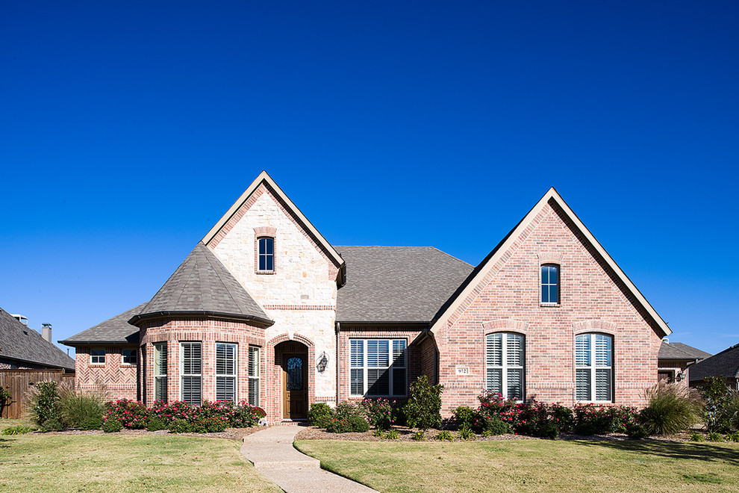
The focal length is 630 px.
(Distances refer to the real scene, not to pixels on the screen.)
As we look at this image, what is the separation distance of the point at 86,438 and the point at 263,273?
28.9ft

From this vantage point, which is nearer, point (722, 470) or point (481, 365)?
point (722, 470)

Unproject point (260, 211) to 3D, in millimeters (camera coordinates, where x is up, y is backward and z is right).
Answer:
(1360, -24109, -4167)

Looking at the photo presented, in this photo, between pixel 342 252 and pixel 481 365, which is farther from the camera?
pixel 342 252

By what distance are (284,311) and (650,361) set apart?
41.8 feet

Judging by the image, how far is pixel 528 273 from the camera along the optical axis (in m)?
20.5

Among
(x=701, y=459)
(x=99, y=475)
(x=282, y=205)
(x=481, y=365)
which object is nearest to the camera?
(x=99, y=475)

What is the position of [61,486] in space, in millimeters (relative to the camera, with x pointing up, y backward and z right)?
(-3951, -10344, -5069)

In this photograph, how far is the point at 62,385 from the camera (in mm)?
20391

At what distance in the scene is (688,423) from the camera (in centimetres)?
1814

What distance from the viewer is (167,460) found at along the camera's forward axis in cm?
1309

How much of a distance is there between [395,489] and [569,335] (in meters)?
11.7

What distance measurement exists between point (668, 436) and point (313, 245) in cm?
1345

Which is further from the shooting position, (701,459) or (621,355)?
(621,355)

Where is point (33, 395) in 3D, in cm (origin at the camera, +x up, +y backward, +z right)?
(-471, -1988, -1064)

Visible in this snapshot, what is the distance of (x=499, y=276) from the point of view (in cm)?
2044

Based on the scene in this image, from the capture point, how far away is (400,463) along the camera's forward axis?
12977 mm

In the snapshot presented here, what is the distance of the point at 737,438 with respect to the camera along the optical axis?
17656 millimetres

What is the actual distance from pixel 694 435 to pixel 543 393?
14.2 ft

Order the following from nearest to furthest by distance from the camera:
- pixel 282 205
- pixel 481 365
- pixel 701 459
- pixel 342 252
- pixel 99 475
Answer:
1. pixel 99 475
2. pixel 701 459
3. pixel 481 365
4. pixel 282 205
5. pixel 342 252

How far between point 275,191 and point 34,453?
12668 mm

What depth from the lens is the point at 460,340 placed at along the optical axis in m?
20.0

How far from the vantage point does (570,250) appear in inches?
814
